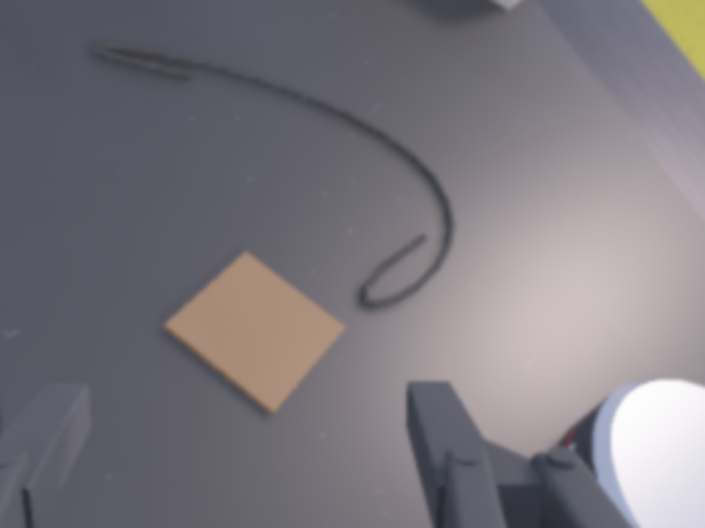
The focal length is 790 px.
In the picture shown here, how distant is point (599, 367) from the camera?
1.054 feet

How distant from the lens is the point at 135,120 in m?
0.313

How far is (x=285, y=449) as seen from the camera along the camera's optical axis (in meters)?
0.249

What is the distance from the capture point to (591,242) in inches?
14.54

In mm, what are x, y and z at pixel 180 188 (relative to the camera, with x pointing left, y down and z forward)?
(67, -29, 299)

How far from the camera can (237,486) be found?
23.5cm

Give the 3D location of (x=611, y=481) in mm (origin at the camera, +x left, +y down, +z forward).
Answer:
(-77, 65, 244)

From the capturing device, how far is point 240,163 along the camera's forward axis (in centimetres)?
31.9

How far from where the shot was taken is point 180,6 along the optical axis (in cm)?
37.0

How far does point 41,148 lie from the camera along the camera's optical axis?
0.286 m

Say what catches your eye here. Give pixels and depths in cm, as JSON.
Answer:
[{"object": "tile", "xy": [255, 332], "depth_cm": 26.8}]
